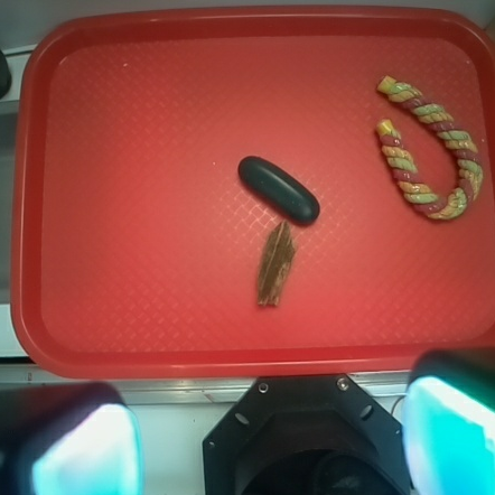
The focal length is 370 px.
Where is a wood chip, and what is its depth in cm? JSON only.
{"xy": [277, 262], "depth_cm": 28.2}
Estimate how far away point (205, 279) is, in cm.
29.2
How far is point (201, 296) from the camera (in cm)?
29.1
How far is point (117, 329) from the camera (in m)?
0.286
